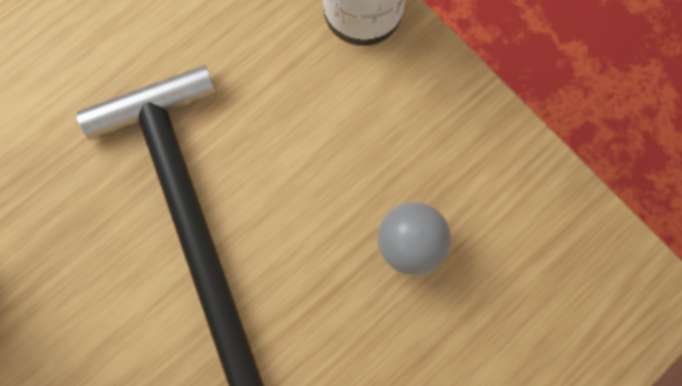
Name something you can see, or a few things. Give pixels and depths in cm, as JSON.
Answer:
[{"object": "hammer", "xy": [200, 253], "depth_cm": 53.0}, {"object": "ball", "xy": [413, 239], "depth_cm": 50.3}]

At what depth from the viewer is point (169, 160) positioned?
0.543 m

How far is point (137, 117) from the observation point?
0.556 meters

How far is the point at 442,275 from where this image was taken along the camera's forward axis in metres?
0.555

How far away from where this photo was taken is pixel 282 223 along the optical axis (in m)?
0.561

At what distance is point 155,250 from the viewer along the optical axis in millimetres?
555
